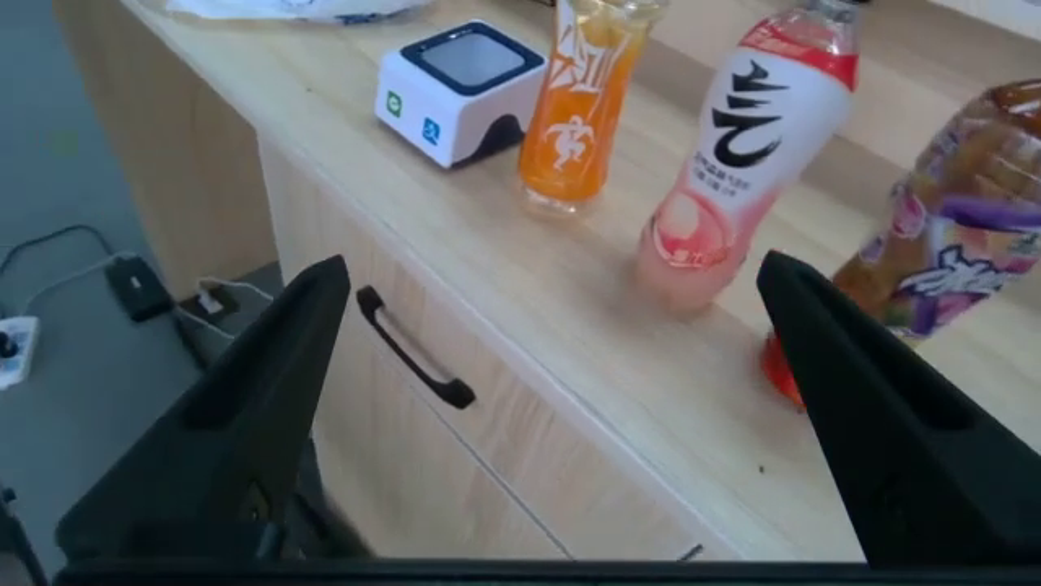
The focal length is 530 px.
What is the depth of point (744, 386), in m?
0.326
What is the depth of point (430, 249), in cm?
36.2
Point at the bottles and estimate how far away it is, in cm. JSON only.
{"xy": [732, 165], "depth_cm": 26.9}
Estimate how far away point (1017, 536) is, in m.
0.060
